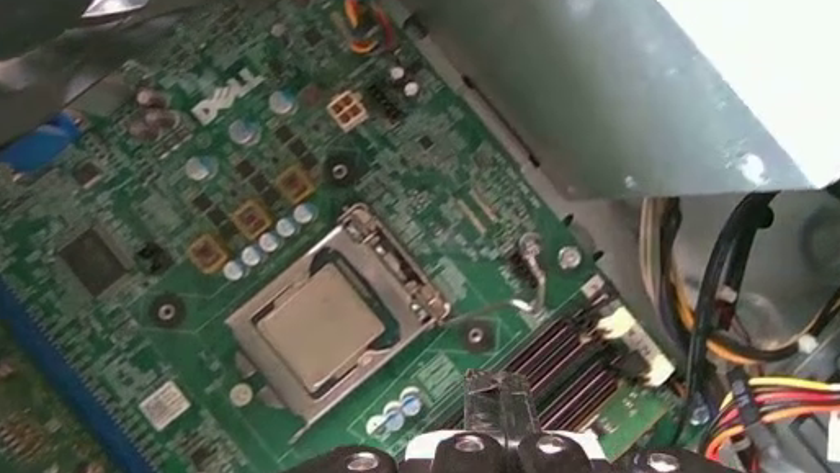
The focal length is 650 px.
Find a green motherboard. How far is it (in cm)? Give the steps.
Position in the image: (196, 259)
Endpoints: (50, 428), (518, 172)
Size in pixels = √((518 − 50)² + (428 − 172)²) = 533 px
Actual size ≈ 17.0 cm
Depth = focal length × actual size ÷ size in pixels = 650 × 17.0 ÷ 533 = 20.7 cm
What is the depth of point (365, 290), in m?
0.223
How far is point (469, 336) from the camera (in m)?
0.230
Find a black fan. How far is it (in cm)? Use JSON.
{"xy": [48, 2], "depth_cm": 13.7}
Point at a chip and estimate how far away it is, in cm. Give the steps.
Position in the image: (92, 259)
Endpoints: (75, 239), (112, 284)
Size in pixels = √((112 − 75)² + (284 − 239)²) = 58 px
Actual size ≈ 2.0 cm
Depth = focal length × actual size ÷ size in pixels = 650 × 2.0 ÷ 58 = 22.4 cm
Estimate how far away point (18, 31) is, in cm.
13.8
